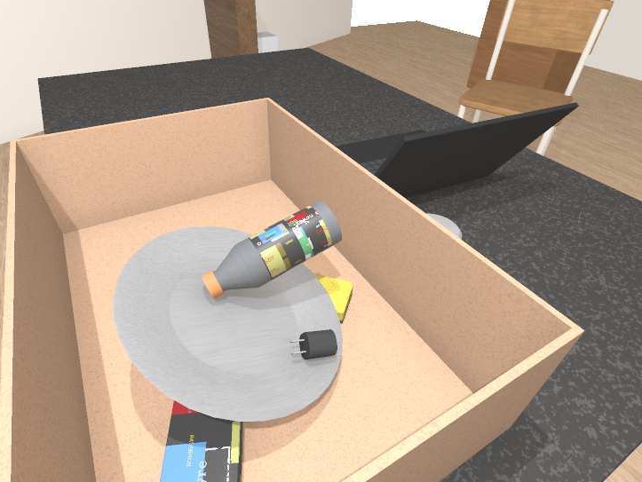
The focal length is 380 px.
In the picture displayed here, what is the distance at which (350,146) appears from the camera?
916mm

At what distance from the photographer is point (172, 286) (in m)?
0.428

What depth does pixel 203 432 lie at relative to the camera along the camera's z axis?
37.1 cm

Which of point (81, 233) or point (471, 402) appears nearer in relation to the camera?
point (471, 402)

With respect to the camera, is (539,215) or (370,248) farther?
(539,215)

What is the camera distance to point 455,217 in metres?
0.725

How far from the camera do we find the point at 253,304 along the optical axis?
46.4 cm

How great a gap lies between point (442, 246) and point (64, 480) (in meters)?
0.393

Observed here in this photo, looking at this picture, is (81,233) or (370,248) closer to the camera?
(370,248)

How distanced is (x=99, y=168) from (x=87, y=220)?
100 mm

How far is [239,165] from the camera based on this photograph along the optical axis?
74.2cm

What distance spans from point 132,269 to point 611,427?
1.803 ft

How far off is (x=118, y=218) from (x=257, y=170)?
0.270m

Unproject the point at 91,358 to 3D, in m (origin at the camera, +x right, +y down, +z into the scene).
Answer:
(-0.279, 0.143, 0.461)

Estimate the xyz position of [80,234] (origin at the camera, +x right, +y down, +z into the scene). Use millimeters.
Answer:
(-406, -11, 639)

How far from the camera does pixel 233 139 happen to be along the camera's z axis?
70.4 cm

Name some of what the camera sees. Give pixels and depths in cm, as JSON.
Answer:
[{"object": "charger", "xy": [317, 343], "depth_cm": 41.8}, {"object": "laptop", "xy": [451, 151], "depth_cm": 62.2}, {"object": "bottle", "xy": [275, 249], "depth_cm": 42.9}, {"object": "plate", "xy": [224, 332], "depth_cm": 41.7}]

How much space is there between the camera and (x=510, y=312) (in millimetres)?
363
